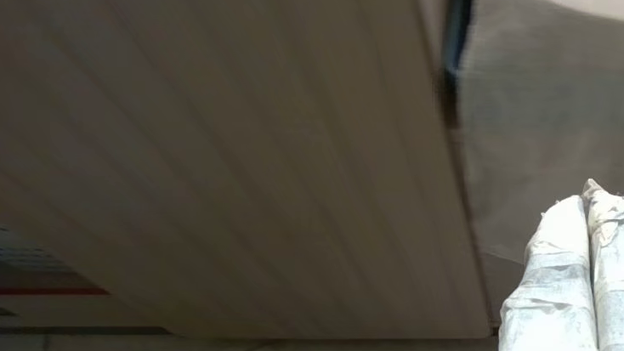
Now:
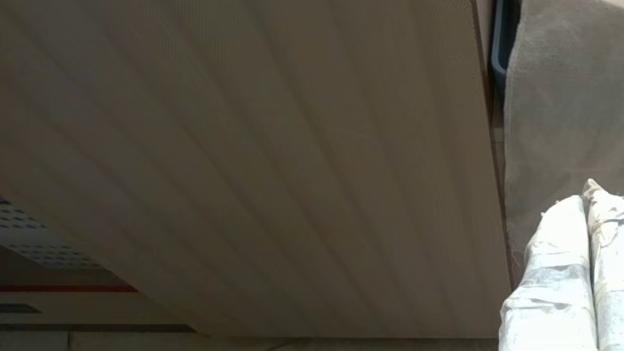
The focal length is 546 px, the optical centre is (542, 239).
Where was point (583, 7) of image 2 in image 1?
[534, 8]
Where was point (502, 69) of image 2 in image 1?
[456, 70]
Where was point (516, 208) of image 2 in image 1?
[480, 209]
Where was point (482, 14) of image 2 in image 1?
[431, 17]
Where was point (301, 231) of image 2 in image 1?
[267, 233]
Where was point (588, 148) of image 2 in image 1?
[546, 149]
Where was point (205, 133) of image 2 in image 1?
[162, 135]
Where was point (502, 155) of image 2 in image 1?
[462, 157]
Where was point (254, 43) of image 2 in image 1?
[203, 47]
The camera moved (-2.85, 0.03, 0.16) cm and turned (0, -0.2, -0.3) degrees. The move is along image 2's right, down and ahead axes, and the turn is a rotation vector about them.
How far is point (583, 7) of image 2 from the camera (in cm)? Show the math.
In image 1: (534, 8)
Lens distortion: small
Corrected for the turn = (534, 8) rotated by (0, 0.2, 0.3) degrees = (537, 8)
Parallax in x = 537 - 583 = -46 px
Pixels from centre = 537 - 542 = -5 px
Depth = (focal length · move right - pixels from centre · move ahead) / parallax = (546 · (-2.85) - (-5) · 0.16) / (-46) = (-1556.1 - (-0.8)) / (-46) = -1555.3 / (-46) = 33.8 cm
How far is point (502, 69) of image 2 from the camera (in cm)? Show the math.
In image 1: (456, 70)
Lens distortion: small
Corrected for the turn = (456, 70) rotated by (0, 0.2, 0.3) degrees = (459, 70)
Parallax in x = 459 - 502 = -43 px
Pixels from centre = 459 - 542 = -83 px
Depth = (focal length · move right - pixels from centre · move ahead) / parallax = (546 · (-2.85) - (-83) · 0.16) / (-43) = (-1556.1 - (-13.28)) / (-43) = -1542.82 / (-43) = 35.9 cm
